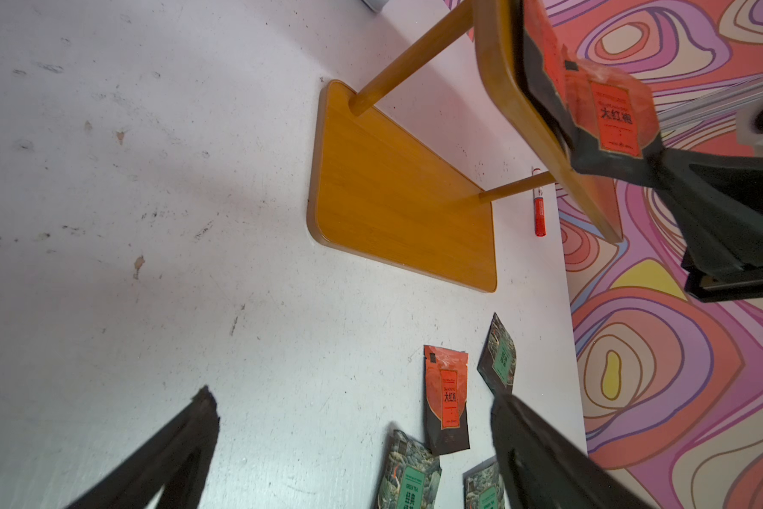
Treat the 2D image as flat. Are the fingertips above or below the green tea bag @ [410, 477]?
Above.

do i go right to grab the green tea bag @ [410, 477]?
Yes.

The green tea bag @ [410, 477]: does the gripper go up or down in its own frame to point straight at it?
Down.

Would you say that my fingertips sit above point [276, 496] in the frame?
Yes.

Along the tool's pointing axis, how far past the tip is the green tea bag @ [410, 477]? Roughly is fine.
0.07 metres.

